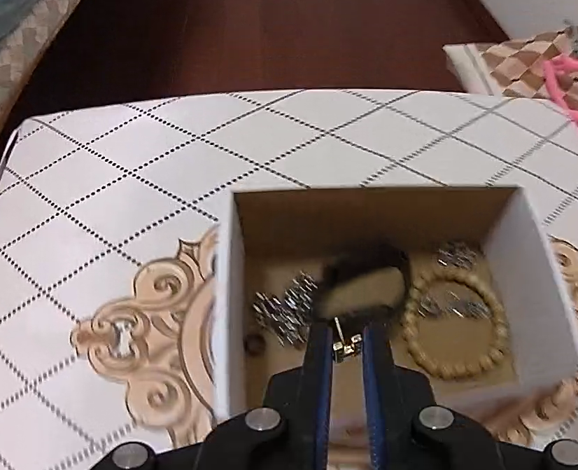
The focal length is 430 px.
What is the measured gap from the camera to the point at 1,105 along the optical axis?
1.466 ft

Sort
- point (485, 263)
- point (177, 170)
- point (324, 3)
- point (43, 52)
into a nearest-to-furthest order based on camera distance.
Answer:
1. point (485, 263)
2. point (177, 170)
3. point (43, 52)
4. point (324, 3)

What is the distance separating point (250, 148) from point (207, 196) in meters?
0.056

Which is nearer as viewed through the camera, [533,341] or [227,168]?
[533,341]

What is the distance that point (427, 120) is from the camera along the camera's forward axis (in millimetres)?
359

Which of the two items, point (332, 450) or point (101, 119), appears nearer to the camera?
point (332, 450)

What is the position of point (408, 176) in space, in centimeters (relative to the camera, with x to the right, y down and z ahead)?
(9.3, -4.5, 32.4)

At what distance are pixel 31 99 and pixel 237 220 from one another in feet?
3.770

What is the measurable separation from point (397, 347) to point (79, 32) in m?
1.450

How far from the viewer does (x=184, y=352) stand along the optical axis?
25.3 centimetres

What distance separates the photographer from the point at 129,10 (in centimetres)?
128.2

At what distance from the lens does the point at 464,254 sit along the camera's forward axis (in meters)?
0.279

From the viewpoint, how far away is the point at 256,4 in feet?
4.217

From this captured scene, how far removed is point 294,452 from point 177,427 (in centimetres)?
18.9

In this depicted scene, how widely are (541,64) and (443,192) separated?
0.726m

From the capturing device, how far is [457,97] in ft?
1.237

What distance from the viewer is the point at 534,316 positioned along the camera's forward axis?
0.219m

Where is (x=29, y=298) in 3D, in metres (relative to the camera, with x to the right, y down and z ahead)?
(-0.189, 0.046, 0.267)

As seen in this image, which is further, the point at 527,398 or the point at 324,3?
the point at 324,3

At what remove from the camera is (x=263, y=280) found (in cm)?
27.5

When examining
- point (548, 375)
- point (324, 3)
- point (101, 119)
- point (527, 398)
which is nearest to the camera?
point (548, 375)

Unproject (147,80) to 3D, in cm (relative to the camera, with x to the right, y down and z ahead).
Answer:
(-39.3, -41.1, 106.9)

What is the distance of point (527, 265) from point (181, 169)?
0.842 ft
